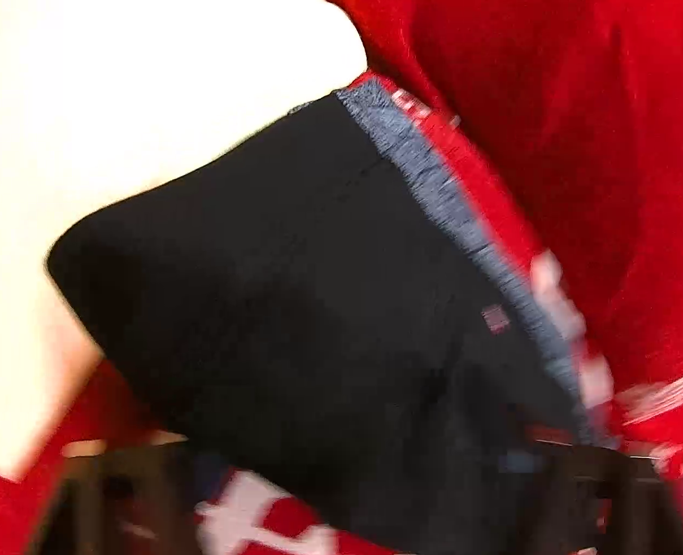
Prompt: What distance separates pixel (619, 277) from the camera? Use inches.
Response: roughly 9.1 inches

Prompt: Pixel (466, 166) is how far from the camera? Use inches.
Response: roughly 8.6 inches

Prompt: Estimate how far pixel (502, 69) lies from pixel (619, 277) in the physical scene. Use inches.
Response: roughly 8.3 inches

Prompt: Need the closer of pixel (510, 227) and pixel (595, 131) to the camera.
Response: pixel (595, 131)

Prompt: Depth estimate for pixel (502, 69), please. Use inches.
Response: roughly 6.9 inches

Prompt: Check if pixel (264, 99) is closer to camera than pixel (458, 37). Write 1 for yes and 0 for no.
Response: 1

